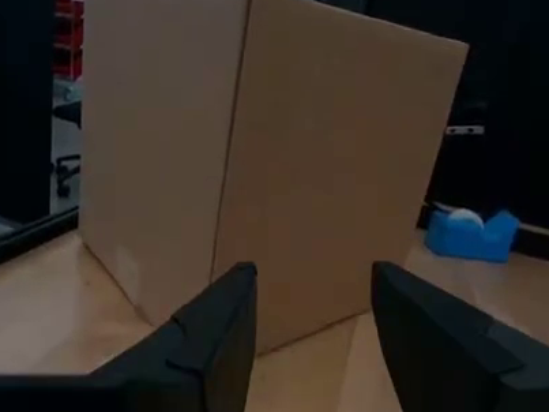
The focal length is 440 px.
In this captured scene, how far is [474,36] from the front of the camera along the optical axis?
2.816 ft

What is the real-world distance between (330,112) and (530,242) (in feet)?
1.891

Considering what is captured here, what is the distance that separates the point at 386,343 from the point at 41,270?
1.390 feet

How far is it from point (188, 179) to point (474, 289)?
415 mm

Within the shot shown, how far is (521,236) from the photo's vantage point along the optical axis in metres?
0.726

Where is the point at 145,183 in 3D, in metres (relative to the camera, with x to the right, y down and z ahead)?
(-0.101, -0.018, 0.345)

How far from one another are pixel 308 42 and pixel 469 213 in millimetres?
463

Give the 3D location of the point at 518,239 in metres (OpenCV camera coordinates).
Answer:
(0.399, 0.055, 0.720)

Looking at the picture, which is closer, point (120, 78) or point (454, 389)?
point (454, 389)

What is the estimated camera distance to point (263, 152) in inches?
10.80

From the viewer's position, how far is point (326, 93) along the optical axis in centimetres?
28.8

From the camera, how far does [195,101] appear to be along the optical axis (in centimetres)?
27.3

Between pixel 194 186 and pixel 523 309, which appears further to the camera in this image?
pixel 523 309

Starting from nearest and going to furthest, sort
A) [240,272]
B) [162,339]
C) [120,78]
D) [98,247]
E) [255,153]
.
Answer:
[162,339]
[240,272]
[255,153]
[120,78]
[98,247]

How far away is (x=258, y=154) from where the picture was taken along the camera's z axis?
0.273 metres

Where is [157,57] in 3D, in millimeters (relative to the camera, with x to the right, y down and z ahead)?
(-80, -101, 301)

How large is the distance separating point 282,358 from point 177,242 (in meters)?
0.138

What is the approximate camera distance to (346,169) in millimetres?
335

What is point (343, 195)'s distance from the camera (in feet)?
1.133

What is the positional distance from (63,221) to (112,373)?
49.6 centimetres

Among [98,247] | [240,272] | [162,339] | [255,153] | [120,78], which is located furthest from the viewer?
[98,247]

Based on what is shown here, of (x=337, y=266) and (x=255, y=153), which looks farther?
(x=337, y=266)

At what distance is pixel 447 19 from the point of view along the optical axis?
34.13 inches
